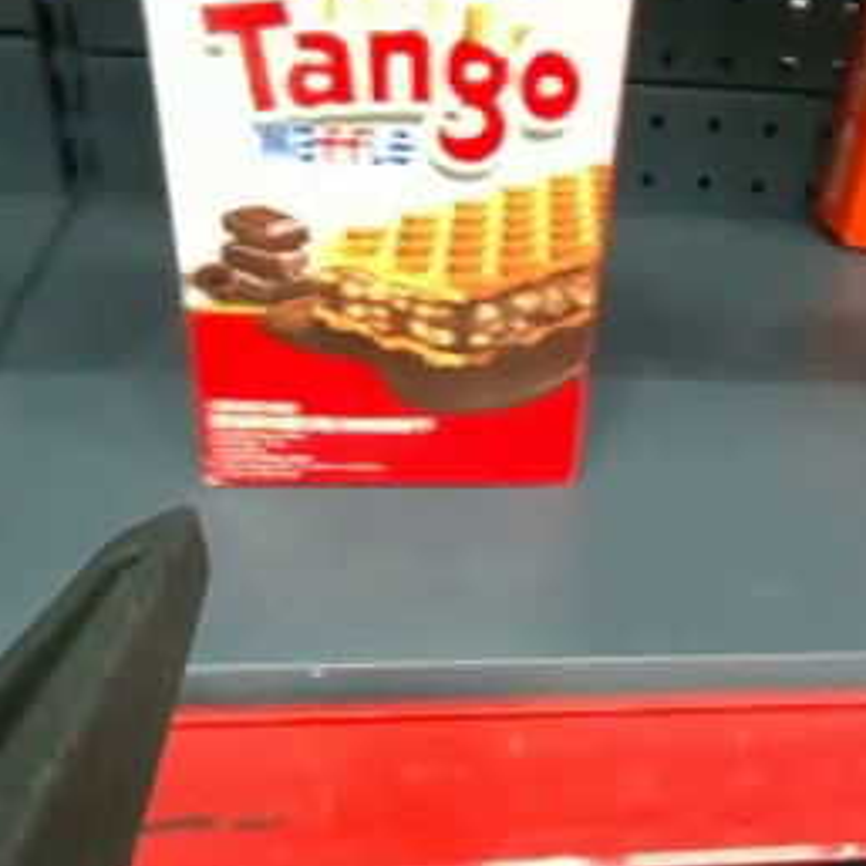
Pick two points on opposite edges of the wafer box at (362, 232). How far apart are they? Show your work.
Real span ≈ 10.6 cm
Endpoints: (176, 232), (604, 232)
Span in the image = 604 - 176 = 428 px
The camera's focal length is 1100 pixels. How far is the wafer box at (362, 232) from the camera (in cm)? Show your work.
Distance from the camera = focal length · real span / span in the image = 1100 · 10.6 / 428 = 27.2 cm
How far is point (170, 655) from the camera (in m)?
0.111
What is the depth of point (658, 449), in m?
0.335
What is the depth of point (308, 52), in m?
0.251
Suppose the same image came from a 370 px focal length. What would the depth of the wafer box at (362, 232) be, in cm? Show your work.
Distance from the camera = focal length · real span / span in the image = 370 · 10.6 / 428 = 9.2 cm
